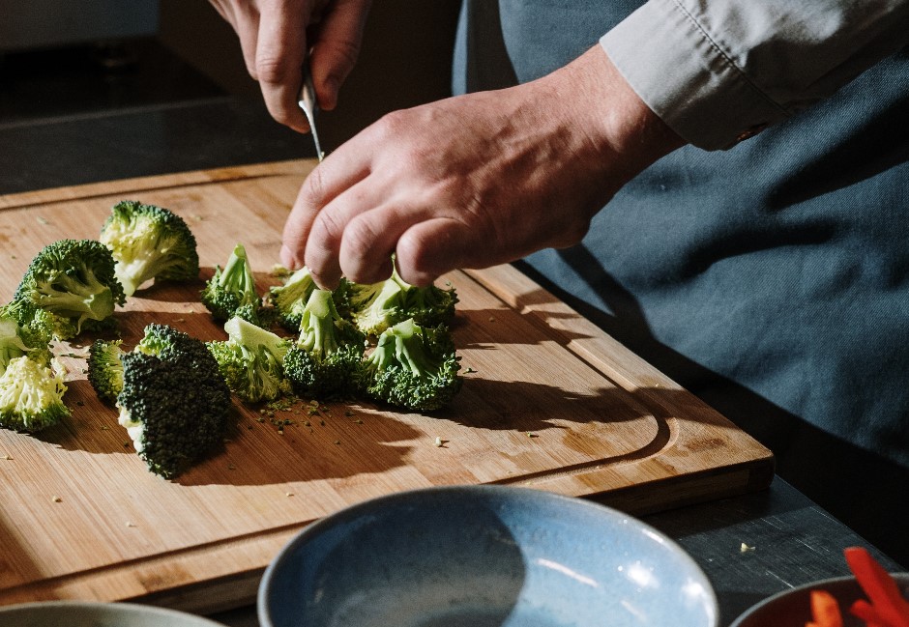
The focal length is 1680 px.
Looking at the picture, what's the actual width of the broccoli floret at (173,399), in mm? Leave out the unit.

49

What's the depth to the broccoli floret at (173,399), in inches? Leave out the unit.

29

